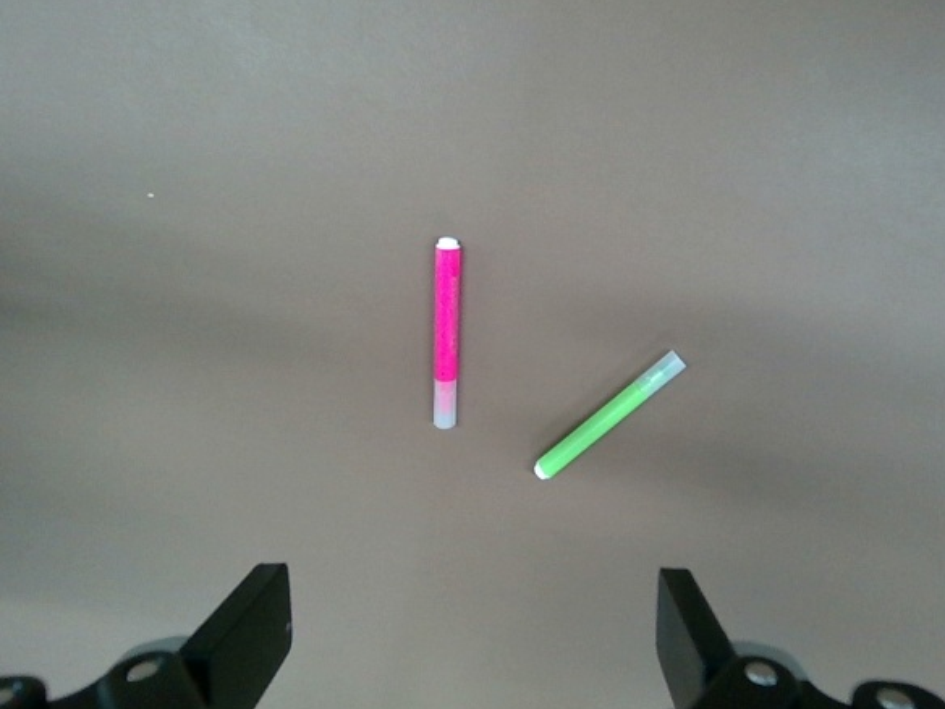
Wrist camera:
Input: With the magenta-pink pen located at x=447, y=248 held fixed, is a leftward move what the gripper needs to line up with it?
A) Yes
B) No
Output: A
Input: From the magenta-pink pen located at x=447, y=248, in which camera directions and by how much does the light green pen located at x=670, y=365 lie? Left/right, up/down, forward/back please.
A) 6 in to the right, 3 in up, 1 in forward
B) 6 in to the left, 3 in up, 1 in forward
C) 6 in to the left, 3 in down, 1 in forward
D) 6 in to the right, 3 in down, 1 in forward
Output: D
